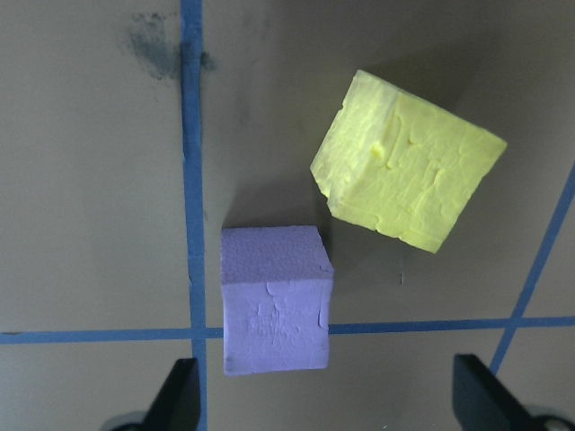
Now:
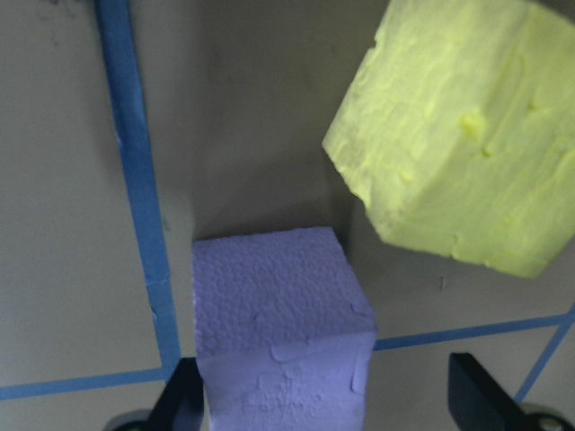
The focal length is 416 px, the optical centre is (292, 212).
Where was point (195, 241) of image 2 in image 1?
[224, 228]
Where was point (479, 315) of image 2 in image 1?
[434, 311]
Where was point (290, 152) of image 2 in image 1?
[289, 172]
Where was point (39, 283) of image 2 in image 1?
[119, 250]
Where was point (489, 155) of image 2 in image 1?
[390, 168]
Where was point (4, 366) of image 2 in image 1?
[84, 314]
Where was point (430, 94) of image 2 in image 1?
[361, 135]
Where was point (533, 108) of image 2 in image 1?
[410, 143]
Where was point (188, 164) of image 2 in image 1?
[224, 176]
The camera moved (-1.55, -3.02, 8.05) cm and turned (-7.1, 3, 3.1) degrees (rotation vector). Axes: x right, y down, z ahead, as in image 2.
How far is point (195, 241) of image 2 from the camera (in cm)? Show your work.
In image 1: (224, 228)
Lens distortion: small
Corrected for the turn = (224, 228) rotated by (7.1, -3, -3.1) degrees = (201, 181)
Shift in y = 181 − 241 = -60 px
Pixels from centre = 181 − 212 = -31 px
Depth = (focal length × move down − pixels from centre × move ahead) ÷ shift = (416 × (-3.02) − (-31) × 8.05) ÷ (-60) = (-1256.32 − (-249.55)) ÷ (-60) = -1006.77 ÷ (-60) = 16.8 cm
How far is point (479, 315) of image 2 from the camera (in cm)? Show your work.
In image 1: (434, 311)
Lens distortion: small
Corrected for the turn = (434, 311) rotated by (7.1, -3, -3.1) degrees = (411, 250)
Shift in x = 411 − 479 = -68 px
Pixels from centre = 411 − 292 = 119 px
Depth = (focal length × move right − pixels from centre × move ahead) ÷ shift = (416 × (-1.55) − 119 × 8.05) ÷ (-68) = (-644.8 − 957.95) ÷ (-68) = -1602.75 ÷ (-68) = 23.6 cm
